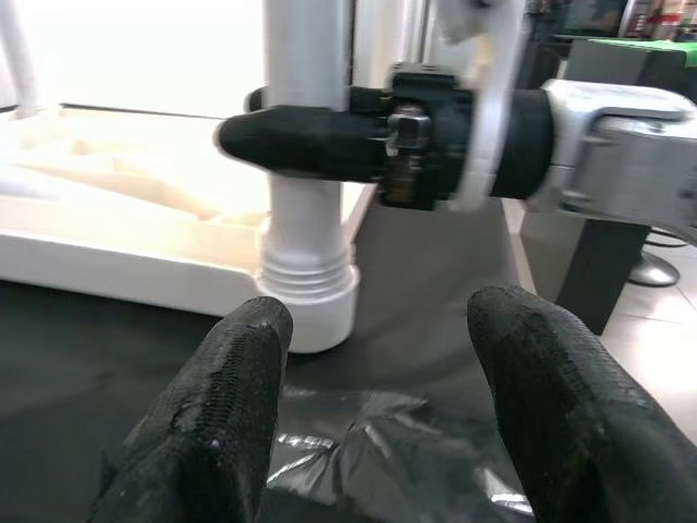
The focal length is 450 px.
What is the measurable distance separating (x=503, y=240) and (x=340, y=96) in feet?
0.865

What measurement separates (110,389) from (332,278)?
12.7 cm

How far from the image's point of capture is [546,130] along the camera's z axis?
179 mm

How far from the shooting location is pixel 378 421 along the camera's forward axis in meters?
0.217

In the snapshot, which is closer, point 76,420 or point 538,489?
point 538,489

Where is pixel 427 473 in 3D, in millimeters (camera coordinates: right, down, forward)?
(34, 91, 194)

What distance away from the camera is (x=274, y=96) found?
205 millimetres

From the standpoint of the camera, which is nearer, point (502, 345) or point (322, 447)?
point (502, 345)

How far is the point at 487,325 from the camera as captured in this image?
9.1 centimetres

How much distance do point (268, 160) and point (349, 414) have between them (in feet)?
0.420

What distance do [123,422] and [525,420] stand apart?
19.7cm

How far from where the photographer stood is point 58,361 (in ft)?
0.797

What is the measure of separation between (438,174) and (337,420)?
125mm

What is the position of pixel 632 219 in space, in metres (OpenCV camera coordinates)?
(0.118, -0.018, 0.185)

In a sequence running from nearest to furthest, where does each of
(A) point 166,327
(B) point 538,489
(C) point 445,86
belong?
1. (B) point 538,489
2. (C) point 445,86
3. (A) point 166,327

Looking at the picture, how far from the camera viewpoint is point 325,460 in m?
0.197

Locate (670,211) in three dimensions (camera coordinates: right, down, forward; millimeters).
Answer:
(130, -21, 180)

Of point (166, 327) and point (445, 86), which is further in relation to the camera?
point (166, 327)

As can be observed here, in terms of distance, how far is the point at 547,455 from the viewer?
6.7 cm

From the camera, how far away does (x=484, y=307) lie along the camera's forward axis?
3.71 inches

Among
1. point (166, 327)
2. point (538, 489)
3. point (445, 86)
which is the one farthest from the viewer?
point (166, 327)

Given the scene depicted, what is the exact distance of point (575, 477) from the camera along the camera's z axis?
0.198ft
